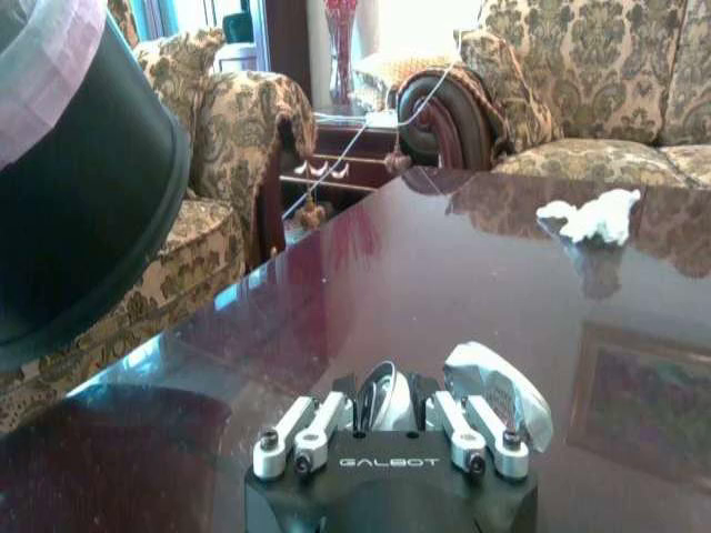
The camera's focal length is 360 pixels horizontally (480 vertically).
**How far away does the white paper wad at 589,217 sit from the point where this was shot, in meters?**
0.435 meters

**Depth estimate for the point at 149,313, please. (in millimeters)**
677 millimeters

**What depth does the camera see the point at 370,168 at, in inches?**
55.8 inches

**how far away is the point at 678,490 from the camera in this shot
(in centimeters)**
17.3 centimeters

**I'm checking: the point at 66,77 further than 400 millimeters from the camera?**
nope

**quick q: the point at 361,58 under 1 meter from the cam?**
nope

